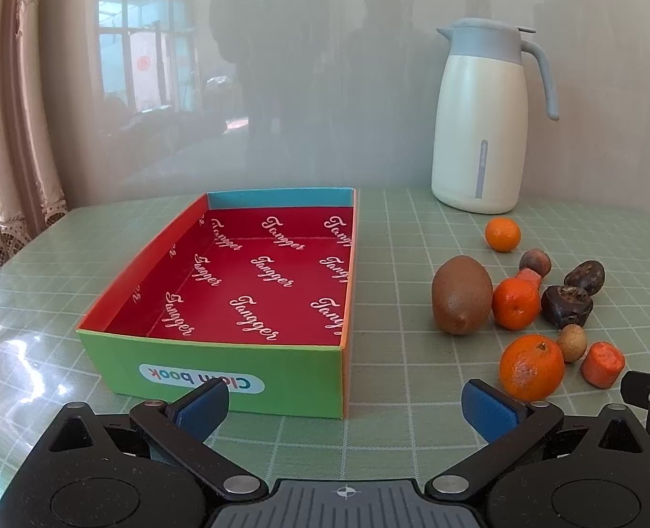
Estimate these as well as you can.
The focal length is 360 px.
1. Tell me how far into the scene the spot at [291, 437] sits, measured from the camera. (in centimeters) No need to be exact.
18
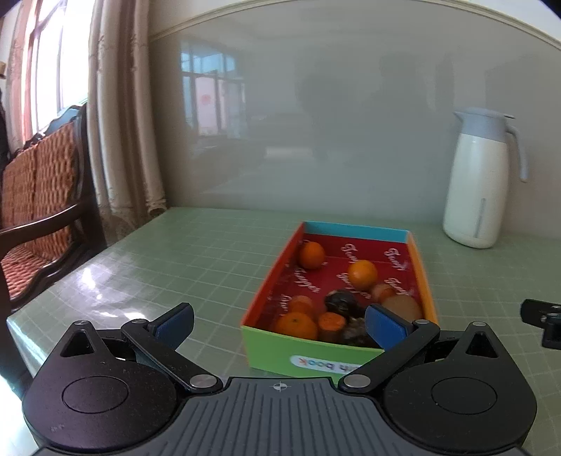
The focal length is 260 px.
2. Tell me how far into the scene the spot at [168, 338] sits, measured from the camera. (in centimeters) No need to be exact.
10
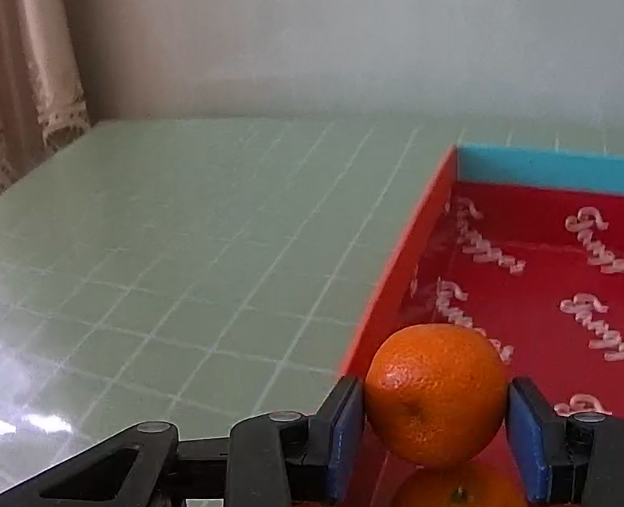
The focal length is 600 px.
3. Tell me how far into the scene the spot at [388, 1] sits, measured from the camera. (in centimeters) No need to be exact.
48
